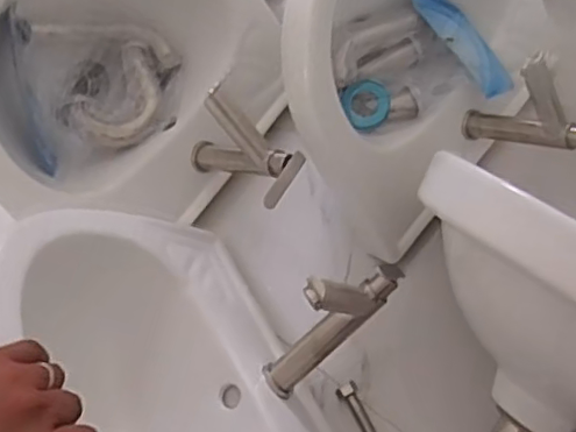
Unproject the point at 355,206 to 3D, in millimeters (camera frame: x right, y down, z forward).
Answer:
(78, -11, 768)

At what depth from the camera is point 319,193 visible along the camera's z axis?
867 mm

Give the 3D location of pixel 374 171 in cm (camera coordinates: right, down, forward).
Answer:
(9.7, -5.0, 74.6)

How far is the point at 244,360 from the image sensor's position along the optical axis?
2.342ft

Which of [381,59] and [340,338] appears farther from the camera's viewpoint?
[381,59]

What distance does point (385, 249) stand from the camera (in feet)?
2.57

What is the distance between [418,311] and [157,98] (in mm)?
442

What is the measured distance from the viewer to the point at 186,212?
850 mm

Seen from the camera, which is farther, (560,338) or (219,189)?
(219,189)

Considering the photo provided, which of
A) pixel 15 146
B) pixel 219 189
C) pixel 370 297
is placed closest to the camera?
pixel 370 297

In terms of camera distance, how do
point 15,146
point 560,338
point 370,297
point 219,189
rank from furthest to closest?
point 219,189 → point 15,146 → point 370,297 → point 560,338

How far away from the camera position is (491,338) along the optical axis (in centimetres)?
63.1

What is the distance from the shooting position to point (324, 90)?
681 mm

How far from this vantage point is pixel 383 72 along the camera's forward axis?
83.8 centimetres

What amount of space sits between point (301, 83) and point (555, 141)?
0.981ft

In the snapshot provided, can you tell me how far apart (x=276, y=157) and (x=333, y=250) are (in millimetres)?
177

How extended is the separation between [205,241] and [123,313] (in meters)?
0.15

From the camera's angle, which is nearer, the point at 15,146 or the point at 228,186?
the point at 15,146

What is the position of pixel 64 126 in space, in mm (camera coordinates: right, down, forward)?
(-253, -104, 787)

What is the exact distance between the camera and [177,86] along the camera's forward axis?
2.863 feet

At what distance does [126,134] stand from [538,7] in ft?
1.86

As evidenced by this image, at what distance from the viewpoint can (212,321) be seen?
2.324ft

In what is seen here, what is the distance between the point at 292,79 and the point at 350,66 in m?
0.15
